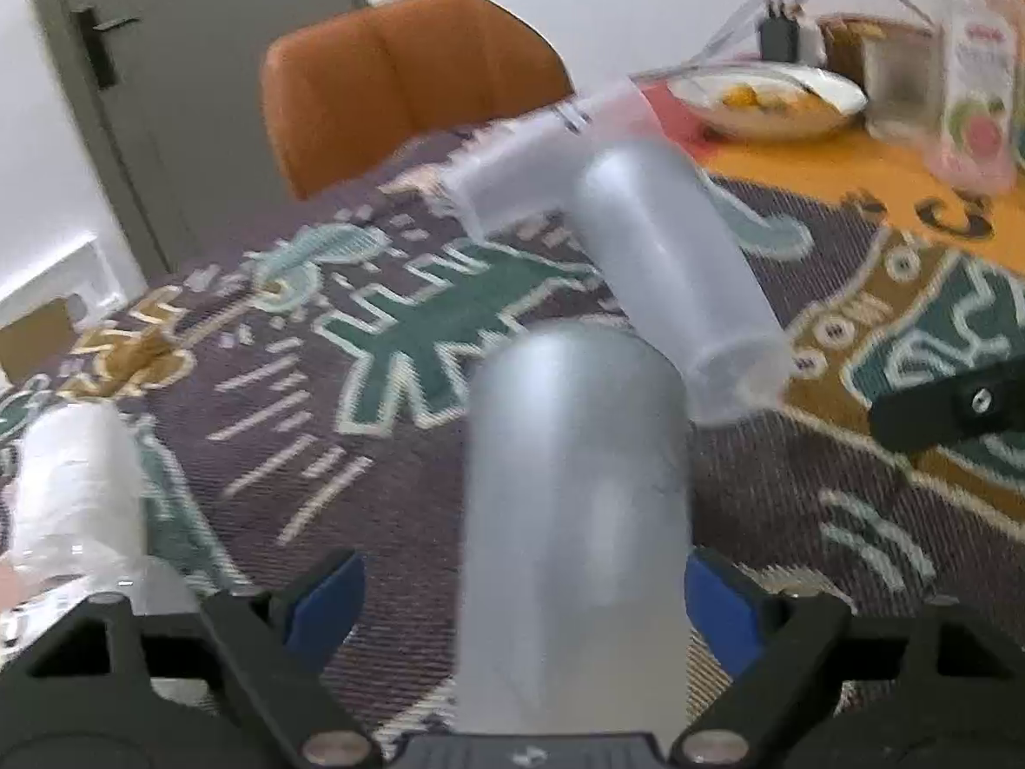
From this photo, how wide is the frosted plastic cup @ (642,210)?
61 mm.
Find the distance between the guava drink bottle @ (984,14) and the camera.
340 mm.
Kindly provide the distance between the frosted plastic cup @ (642,210) and the guava drink bottle @ (984,14).
370 mm.
